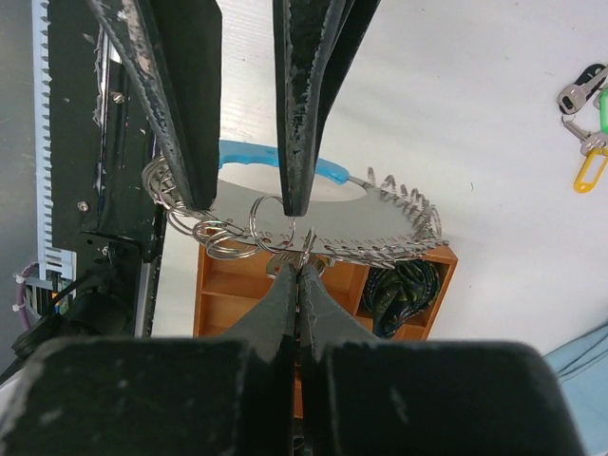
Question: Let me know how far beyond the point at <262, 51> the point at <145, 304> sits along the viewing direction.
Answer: My estimate is 0.116 meters.

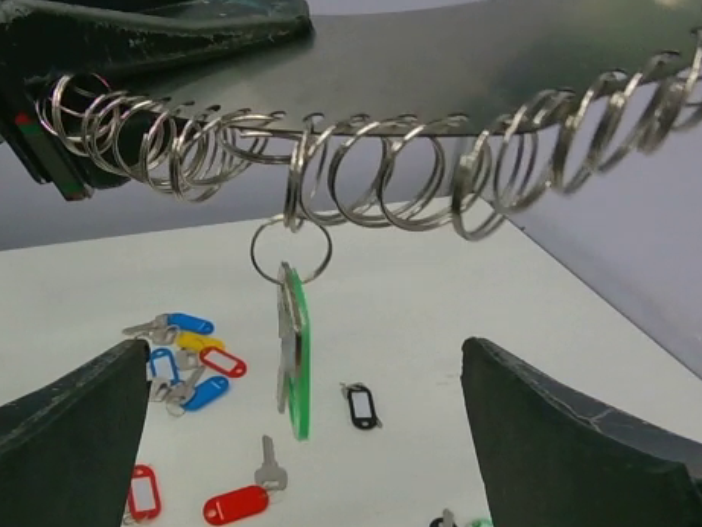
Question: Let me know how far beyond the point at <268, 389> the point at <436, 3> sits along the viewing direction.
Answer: My estimate is 0.251 meters.

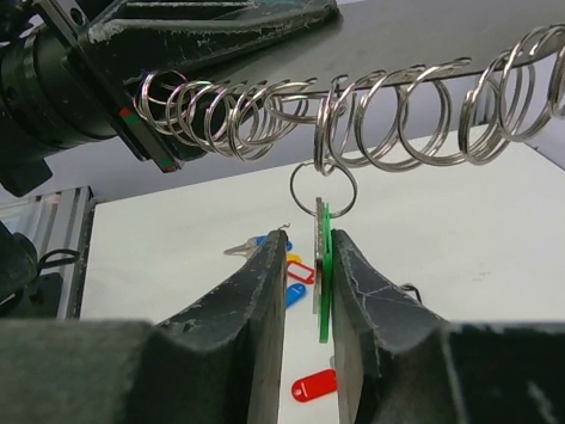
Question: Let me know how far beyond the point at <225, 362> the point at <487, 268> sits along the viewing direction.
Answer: My estimate is 0.495 meters.

